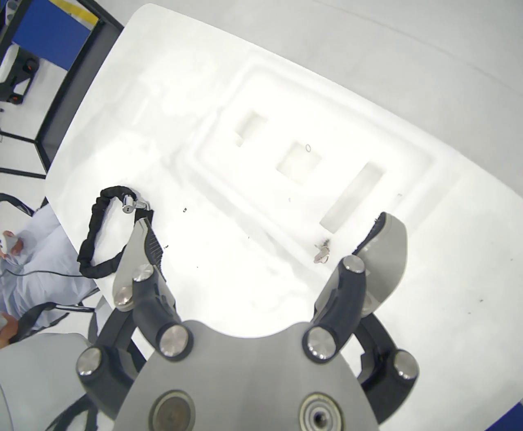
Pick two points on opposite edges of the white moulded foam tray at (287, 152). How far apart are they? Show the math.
Physical size ≈ 21.6 cm
Edge pixels: (264, 232), (355, 102)
Size in the image = √((355 − 264)² + (232 − 102)²) = 159 px
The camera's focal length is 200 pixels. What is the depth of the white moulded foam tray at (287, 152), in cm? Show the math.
Depth = focal length × physical size ÷ size in the image = 200 × 21.6 ÷ 159 = 27.2 cm
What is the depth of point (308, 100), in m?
0.263
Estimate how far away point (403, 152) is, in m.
0.221
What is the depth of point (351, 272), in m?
0.078
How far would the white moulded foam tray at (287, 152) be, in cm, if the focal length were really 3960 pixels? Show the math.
Depth = focal length × physical size ÷ size in the image = 3960 × 21.6 ÷ 159 = 538.0 cm
